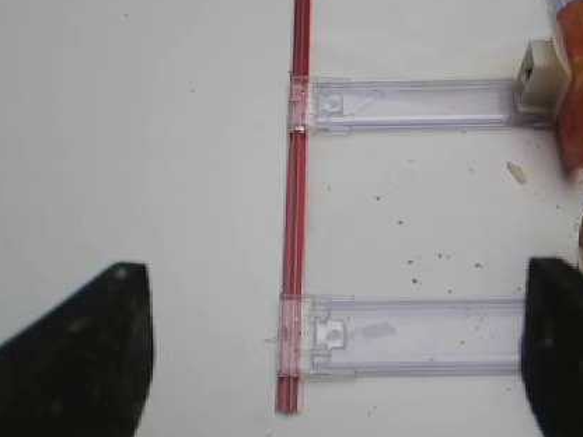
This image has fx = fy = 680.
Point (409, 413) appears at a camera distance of 31.9 cm.
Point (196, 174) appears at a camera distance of 38.7 cm.
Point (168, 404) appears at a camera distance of 33.1 cm.
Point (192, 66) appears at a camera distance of 42.4 cm.
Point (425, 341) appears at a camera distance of 33.3 cm.
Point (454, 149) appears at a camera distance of 38.1 cm.
